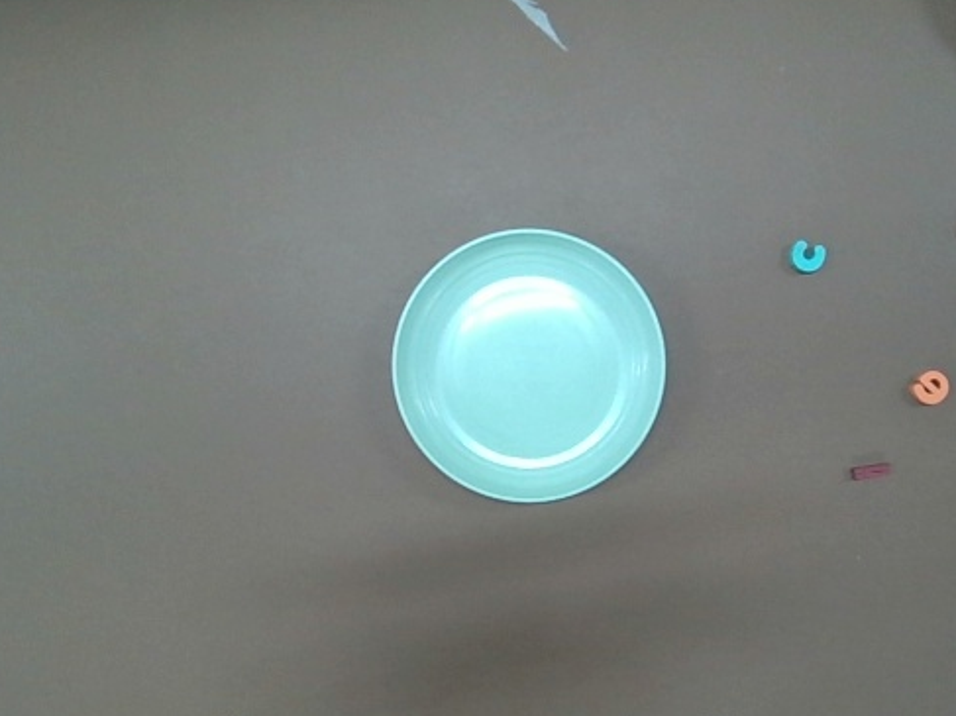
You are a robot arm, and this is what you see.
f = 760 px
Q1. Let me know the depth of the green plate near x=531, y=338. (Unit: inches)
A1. 22.3 inches.

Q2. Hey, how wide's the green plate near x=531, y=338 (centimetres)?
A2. 19.7 centimetres.

